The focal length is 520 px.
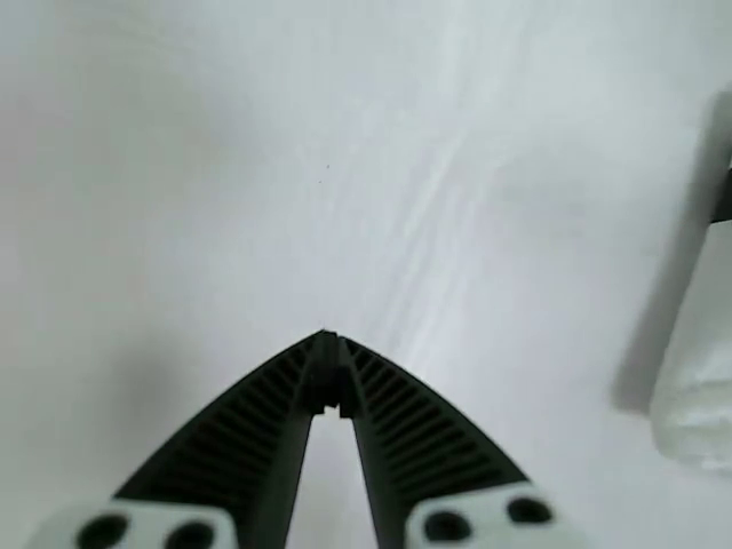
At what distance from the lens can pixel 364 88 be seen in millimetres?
223

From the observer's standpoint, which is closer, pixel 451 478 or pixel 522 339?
pixel 451 478

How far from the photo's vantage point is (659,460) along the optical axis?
21.9cm

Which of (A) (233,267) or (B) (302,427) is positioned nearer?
(B) (302,427)

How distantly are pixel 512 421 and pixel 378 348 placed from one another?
2.60 inches

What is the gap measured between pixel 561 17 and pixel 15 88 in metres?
0.245

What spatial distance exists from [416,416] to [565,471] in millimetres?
156

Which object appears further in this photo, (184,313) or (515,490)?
(184,313)

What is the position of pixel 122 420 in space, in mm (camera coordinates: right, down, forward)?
(-113, 67, 242)

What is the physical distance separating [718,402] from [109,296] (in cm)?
27.0

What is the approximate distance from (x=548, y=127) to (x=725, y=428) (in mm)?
147

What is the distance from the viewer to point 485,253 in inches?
8.71

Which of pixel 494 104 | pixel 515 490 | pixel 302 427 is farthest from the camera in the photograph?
pixel 494 104

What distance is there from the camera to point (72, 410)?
24.5 cm

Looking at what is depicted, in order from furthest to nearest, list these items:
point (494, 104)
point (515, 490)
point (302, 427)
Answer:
1. point (494, 104)
2. point (302, 427)
3. point (515, 490)

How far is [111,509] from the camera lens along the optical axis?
7.5cm

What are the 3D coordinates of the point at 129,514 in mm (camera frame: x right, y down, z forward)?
(-34, 34, 74)

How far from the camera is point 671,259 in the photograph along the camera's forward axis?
0.215m

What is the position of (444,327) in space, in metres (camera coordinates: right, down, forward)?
(0.034, 0.022, 0.224)

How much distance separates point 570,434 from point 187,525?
190 millimetres

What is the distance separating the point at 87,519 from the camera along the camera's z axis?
73 mm

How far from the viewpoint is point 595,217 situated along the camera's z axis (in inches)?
8.53

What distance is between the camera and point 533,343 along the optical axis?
221 mm
